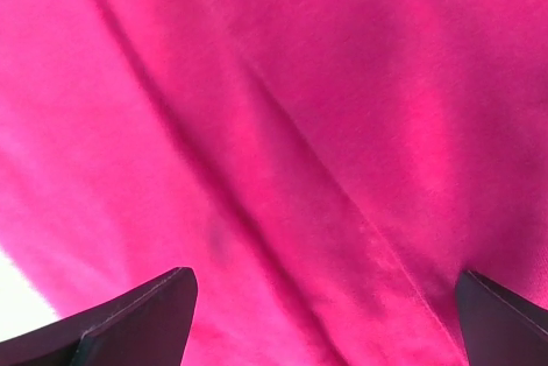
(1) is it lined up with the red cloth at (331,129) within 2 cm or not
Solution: Nope.
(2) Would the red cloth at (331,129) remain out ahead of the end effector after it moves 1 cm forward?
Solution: Yep.
